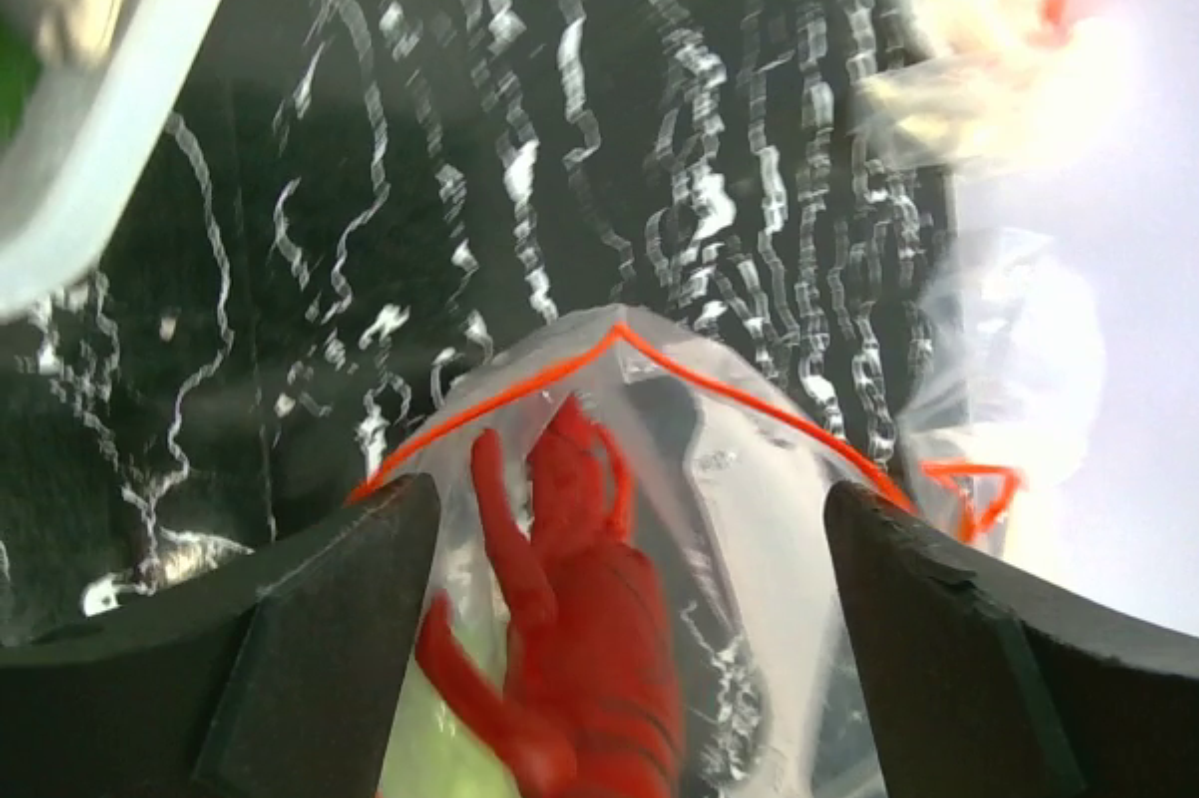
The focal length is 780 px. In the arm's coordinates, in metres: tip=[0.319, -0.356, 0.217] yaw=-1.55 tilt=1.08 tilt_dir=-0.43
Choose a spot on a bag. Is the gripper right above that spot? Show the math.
Bag: at (1000, 411)
Where the gripper would land: (308, 468)
Gap right in the picture ≈ 0.416 m
Gap up in the picture ≈ 0.034 m
Picture right, in the arm's axes = (cos(yaw), sin(yaw)) = (cos(-1.55), sin(-1.55)) = (0.021, -1.000)
Picture up, in the arm's axes = (-sin(yaw), cos(yaw)) = (1.000, 0.021)
Move = gap right * picture right + gap up * picture up = 0.416 * (0.021, -1.000) + 0.034 * (1.000, 0.021) = (0.043, -0.415) m
Goal = tip + move = (0.319, -0.356) + (0.043, -0.415) = (0.362, -0.771) m
Distance to move = sqrt(0.043^2 + (-0.415)^2) = 0.417 m
Lined up (within 0.02 m)? 0.417 >= 0.02, so no
